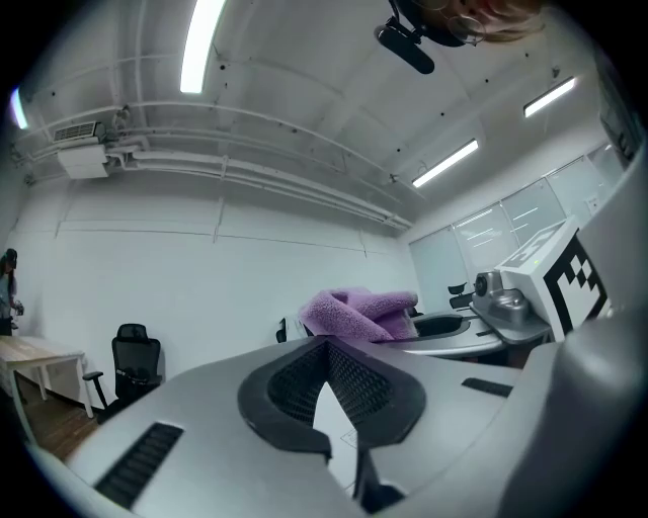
- What distance separates point (x=336, y=274) from the camera?
- 7.7ft
- How far away from the viewer does point (x=264, y=148) sit?
- 5.5ft
- Identify the one closer to the camera: point (x=373, y=275) or point (x=360, y=222).
- Point (x=373, y=275)
- Quick one: point (x=429, y=207) or point (x=276, y=163), which is farther out from the camera?
- Point (x=429, y=207)
- Straight-line distance, point (x=336, y=274) to point (x=360, y=222)?
- 4.9ft
- I'd like to know the distance between point (x=373, y=275) and point (x=264, y=148).
- 8.8ft
- camera to point (x=368, y=249) distance pls
- 9.8ft
